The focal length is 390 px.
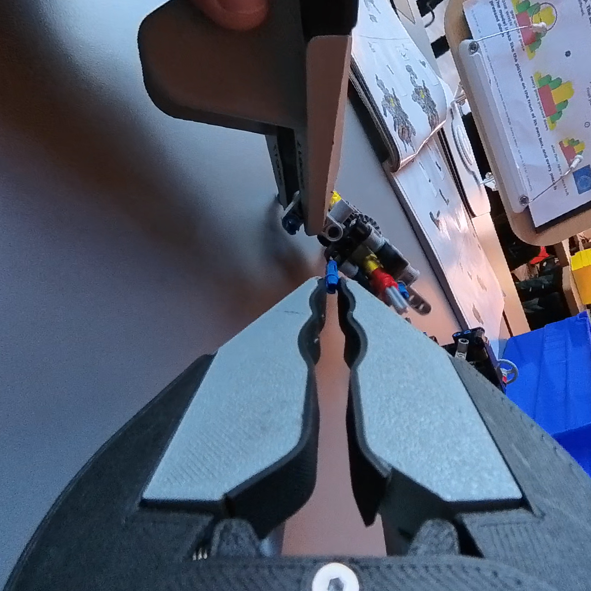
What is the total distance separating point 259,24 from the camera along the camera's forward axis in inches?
4.70

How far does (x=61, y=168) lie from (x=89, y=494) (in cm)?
10.7

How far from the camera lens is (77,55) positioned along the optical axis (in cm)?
15.2

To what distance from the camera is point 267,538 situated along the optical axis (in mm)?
142

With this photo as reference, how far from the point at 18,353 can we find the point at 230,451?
7.3 centimetres

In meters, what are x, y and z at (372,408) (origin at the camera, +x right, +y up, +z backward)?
(0.017, -0.024, -0.079)

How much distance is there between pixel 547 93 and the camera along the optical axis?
1.540 ft

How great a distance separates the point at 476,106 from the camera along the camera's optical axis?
48.2 centimetres

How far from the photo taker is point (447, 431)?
0.236ft

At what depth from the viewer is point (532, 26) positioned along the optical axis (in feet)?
1.490

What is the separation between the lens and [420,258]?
35.3 cm

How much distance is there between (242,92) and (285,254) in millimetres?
91

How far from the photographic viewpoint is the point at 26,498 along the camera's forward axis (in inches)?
3.99

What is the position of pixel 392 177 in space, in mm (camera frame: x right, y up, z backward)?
(89, 102, -343)

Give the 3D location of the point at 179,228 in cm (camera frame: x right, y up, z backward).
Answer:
(-4.3, 2.5, -16.2)
